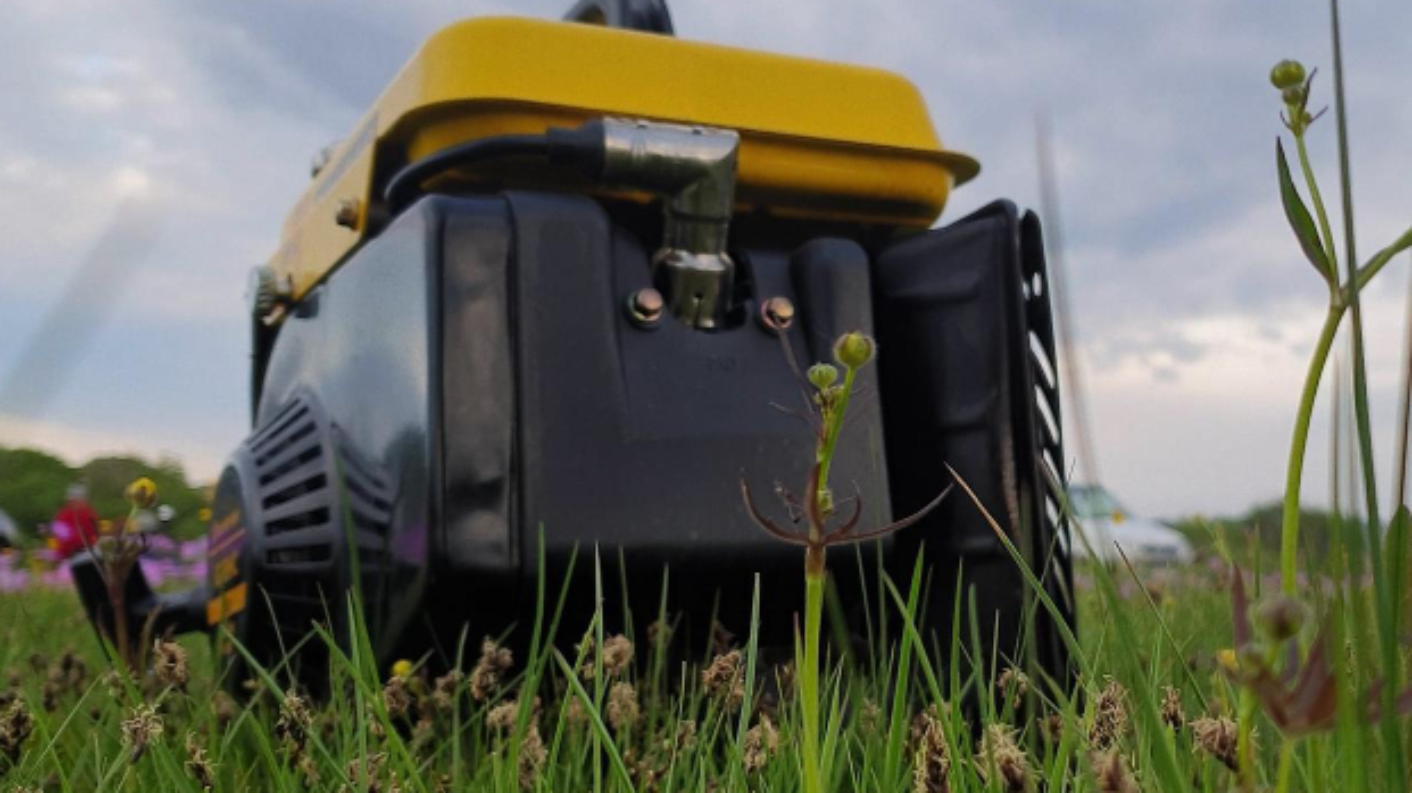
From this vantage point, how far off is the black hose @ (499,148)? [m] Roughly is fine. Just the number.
0.76

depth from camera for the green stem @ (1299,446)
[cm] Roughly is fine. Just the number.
33

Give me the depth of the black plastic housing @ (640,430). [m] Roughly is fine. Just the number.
0.73

